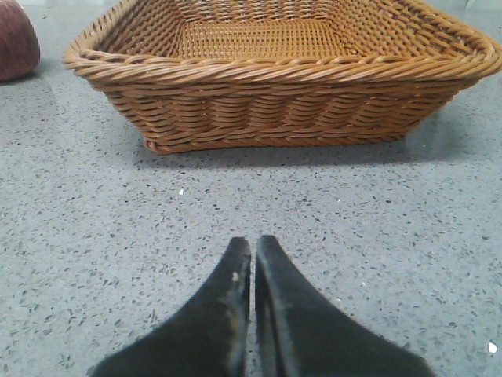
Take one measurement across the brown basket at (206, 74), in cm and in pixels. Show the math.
Real size ≈ 20.0 cm
Edge pixels: (82, 76), (485, 76)
Apparent size = 485 - 82 = 403 px
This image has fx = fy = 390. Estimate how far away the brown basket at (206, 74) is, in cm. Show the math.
Depth = focal length × real size / apparent size = 390 × 20.0 / 403 = 19.4 cm
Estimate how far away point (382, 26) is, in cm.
33.6
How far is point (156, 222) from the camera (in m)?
0.196
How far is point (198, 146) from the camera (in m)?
0.243
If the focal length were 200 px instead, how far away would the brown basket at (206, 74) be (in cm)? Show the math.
Depth = focal length × real size / apparent size = 200 × 20.0 / 403 = 9.9 cm
